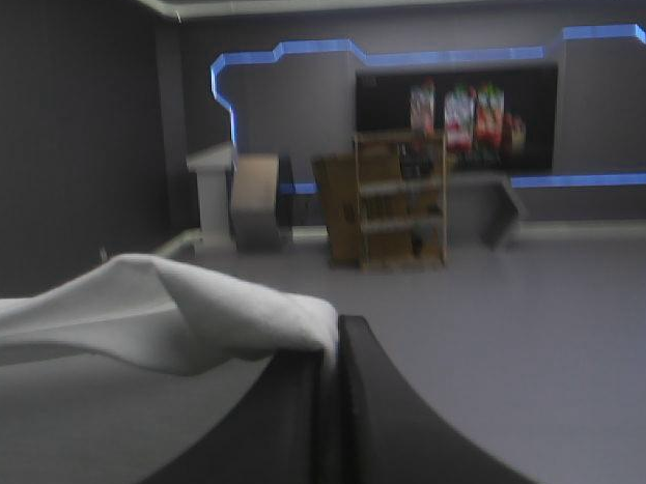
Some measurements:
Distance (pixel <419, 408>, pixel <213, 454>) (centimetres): 3
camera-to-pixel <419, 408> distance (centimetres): 8
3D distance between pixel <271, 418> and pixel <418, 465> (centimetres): 2
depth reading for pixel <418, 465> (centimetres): 7
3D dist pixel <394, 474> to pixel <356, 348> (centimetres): 4
